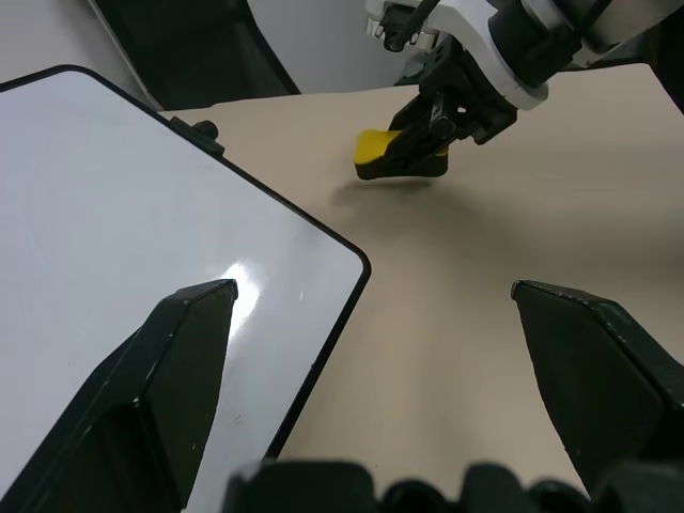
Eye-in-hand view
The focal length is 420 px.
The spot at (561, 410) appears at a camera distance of 0.08 m.
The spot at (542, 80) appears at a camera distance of 0.24 m.
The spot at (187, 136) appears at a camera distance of 0.21 m.
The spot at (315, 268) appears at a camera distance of 0.19 m.
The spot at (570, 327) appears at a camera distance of 0.08 m.
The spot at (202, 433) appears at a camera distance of 0.08 m.
